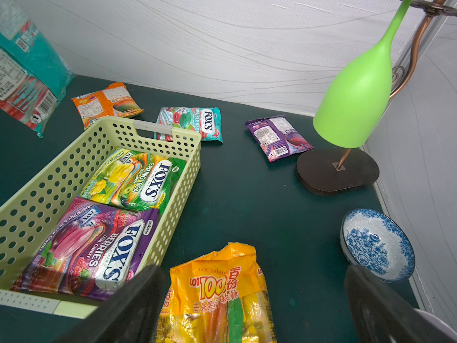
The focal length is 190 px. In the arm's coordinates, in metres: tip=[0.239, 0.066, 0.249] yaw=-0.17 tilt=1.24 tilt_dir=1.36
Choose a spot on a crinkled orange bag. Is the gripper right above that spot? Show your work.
Crinkled orange bag: pixel (215, 309)
Going straight down, the gripper lands at: (231, 330)
Offset right in the image ~ -0.021 m
Offset up in the image ~ 0.019 m
Image right, in the arm's axes = (cos(yaw), sin(yaw)) = (cos(-0.17), sin(-0.17)) = (0.986, -0.169)
Image up, in the arm's axes = (-sin(yaw), cos(yaw)) = (0.169, 0.986)
Move = offset right * image right + offset up * image up = -0.021 * (0.986, -0.169) + 0.019 * (0.169, 0.986) = (-0.017, 0.022) m
Goal = tip + move = (0.239, 0.066) + (-0.017, 0.022) = (0.222, 0.088) m
Length of the move = sqrt((-0.017)**2 + 0.022**2) = 0.028 m
Lined up (within 0.02 m)? 0.028 >= 0.02, so no
